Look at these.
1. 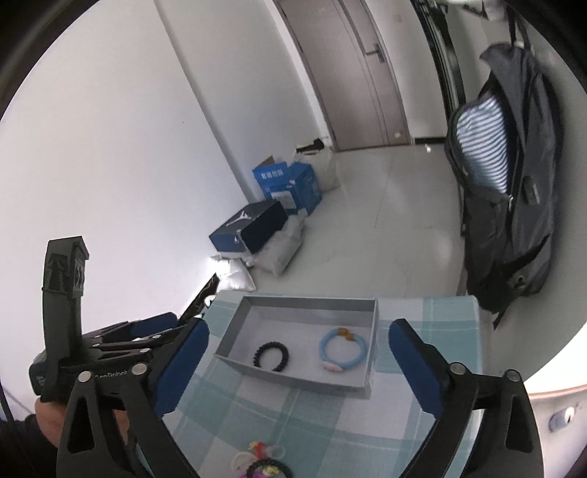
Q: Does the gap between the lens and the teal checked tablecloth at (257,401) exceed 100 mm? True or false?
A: true
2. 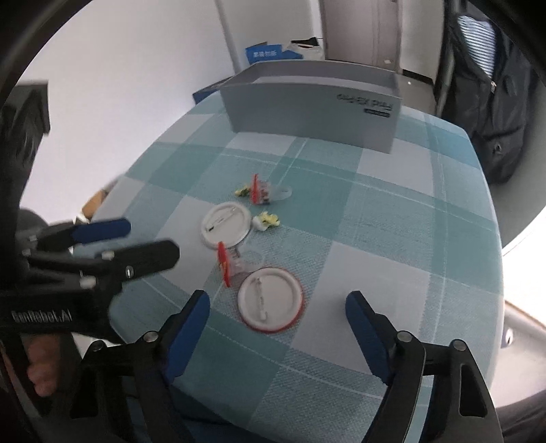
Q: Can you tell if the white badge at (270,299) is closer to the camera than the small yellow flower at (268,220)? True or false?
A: true
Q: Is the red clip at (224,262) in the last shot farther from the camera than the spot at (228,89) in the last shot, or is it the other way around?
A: Depth comparison of the red clip at (224,262) in the last shot and the spot at (228,89) in the last shot: the farther is the spot at (228,89) in the last shot.
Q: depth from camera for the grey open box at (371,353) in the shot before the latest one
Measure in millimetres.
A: The camera depth at the grey open box at (371,353) in the shot before the latest one is 189 mm.
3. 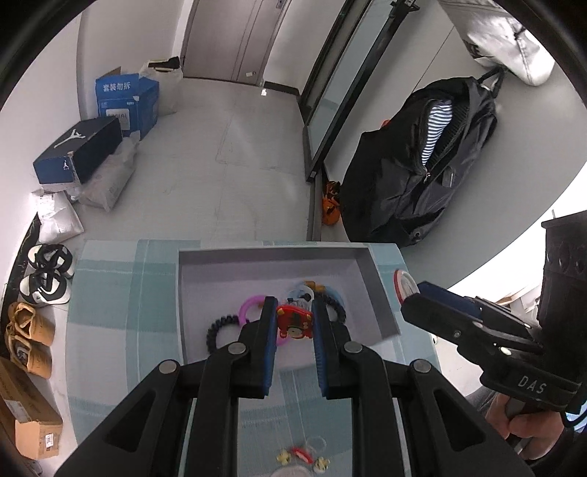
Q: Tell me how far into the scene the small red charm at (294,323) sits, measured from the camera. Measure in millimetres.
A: Relative to the camera, the small red charm at (294,323) sits at a depth of 109 mm.
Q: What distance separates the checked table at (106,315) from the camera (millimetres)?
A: The checked table at (106,315) lies at roughly 154 mm from the camera.
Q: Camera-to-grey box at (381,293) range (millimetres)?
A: The estimated depth of the grey box at (381,293) from the camera is 203 mm.
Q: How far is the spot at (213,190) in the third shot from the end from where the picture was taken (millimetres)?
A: The spot at (213,190) in the third shot from the end is at a depth of 1125 mm.
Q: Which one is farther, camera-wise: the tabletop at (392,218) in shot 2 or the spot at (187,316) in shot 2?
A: Measured from the camera, the farther of the tabletop at (392,218) in shot 2 and the spot at (187,316) in shot 2 is the tabletop at (392,218) in shot 2.
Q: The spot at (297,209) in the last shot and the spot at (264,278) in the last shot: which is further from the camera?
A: Of the spot at (297,209) in the last shot and the spot at (264,278) in the last shot, the one sitting further away is the spot at (297,209) in the last shot.
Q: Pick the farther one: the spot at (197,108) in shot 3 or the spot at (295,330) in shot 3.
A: Given the spot at (197,108) in shot 3 and the spot at (295,330) in shot 3, the farther one from the lens is the spot at (197,108) in shot 3.
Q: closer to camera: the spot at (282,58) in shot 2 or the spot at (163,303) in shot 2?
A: Comparing how far the spot at (282,58) in shot 2 and the spot at (163,303) in shot 2 are from the camera, the nearer is the spot at (163,303) in shot 2.
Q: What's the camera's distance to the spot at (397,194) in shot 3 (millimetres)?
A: The spot at (397,194) in shot 3 sits 400 mm from the camera.
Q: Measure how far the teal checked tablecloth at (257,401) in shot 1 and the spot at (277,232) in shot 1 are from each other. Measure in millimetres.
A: The distance from the teal checked tablecloth at (257,401) in shot 1 to the spot at (277,232) in shot 1 is 942 mm.
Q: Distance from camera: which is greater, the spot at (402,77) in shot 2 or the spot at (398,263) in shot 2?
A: Of the spot at (402,77) in shot 2 and the spot at (398,263) in shot 2, the more remote from the camera is the spot at (402,77) in shot 2.
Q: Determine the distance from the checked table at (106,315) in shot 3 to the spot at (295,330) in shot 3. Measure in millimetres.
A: Measured point to point, the checked table at (106,315) in shot 3 and the spot at (295,330) in shot 3 are 184 mm apart.
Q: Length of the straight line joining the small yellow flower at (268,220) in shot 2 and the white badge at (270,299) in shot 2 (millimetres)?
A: The small yellow flower at (268,220) in shot 2 and the white badge at (270,299) in shot 2 are 55 mm apart.
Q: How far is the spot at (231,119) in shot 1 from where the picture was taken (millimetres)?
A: In camera coordinates, the spot at (231,119) in shot 1 has a depth of 1174 mm.
